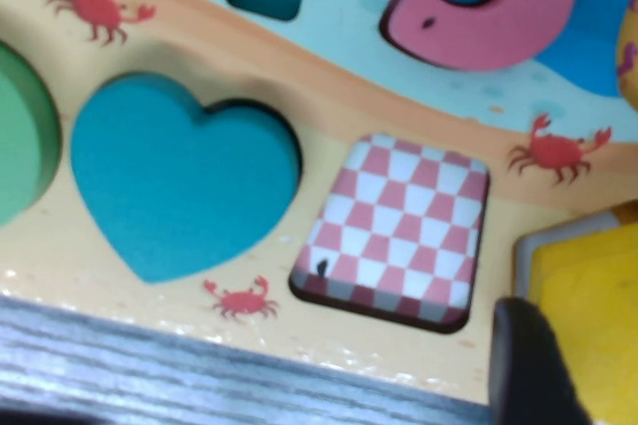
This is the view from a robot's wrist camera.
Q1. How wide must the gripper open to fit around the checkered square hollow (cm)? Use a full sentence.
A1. In reality, the checkered square hollow is 2.4 centimetres wide.

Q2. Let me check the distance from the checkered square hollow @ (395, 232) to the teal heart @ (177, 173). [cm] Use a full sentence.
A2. The checkered square hollow and the teal heart sit about 3.3 centimetres from each other.

